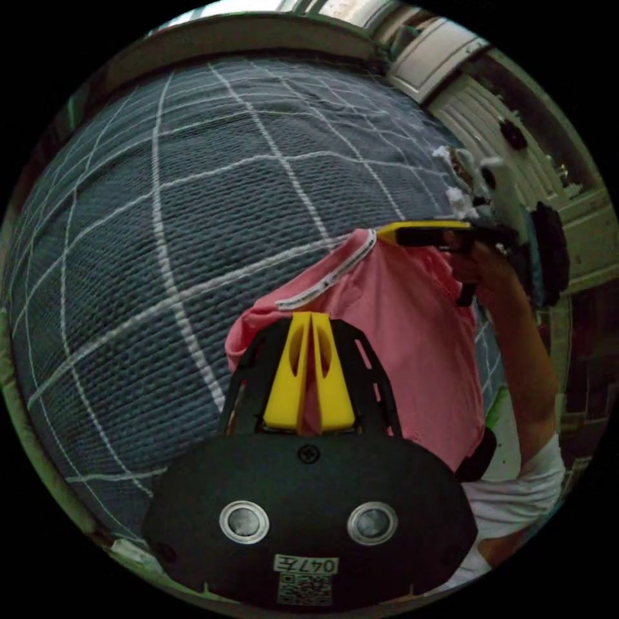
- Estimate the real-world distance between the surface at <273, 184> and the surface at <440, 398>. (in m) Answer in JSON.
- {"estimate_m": 0.385}
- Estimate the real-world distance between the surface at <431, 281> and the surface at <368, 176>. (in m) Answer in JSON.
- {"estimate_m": 0.204}
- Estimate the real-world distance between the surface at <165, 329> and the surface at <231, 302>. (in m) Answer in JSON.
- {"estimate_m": 0.066}
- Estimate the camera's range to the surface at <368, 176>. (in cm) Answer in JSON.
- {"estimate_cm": 25.0}
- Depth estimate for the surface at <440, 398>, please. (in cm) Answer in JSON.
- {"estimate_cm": 22.7}
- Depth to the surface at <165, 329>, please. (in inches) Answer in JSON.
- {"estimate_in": 4.9}
